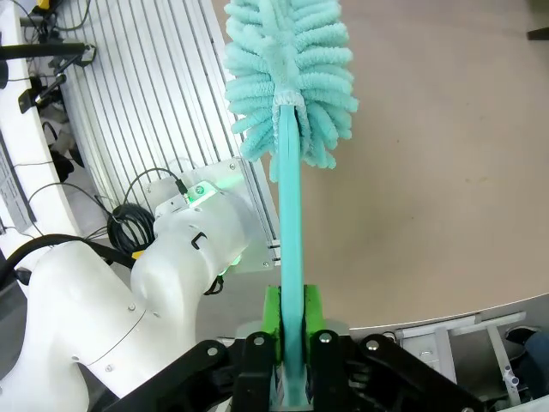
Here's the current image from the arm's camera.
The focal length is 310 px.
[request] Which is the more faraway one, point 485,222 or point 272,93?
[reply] I think point 485,222.
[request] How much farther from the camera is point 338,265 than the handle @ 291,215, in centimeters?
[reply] Roughly 32.1 centimeters.
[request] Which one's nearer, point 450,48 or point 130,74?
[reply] Point 450,48 is closest.
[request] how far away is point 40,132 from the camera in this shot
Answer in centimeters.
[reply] Depth: 60.7 centimeters.
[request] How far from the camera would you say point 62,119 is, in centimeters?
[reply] About 65.4 centimeters from the camera.
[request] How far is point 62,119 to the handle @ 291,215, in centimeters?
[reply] Best guess: 78.4 centimeters.
